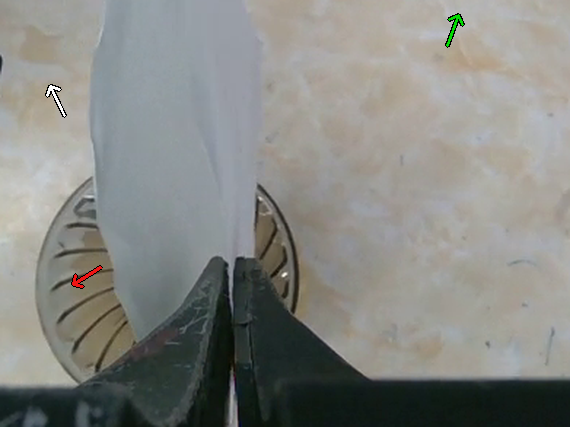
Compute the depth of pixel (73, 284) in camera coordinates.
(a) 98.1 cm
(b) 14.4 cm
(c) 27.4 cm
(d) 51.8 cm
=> c
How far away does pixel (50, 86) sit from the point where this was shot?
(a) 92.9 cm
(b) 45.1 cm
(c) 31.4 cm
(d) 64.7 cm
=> b
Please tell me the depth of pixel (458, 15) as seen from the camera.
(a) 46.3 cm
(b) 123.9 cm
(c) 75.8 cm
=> a
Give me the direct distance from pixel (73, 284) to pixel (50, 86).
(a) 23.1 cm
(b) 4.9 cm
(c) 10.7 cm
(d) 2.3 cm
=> a
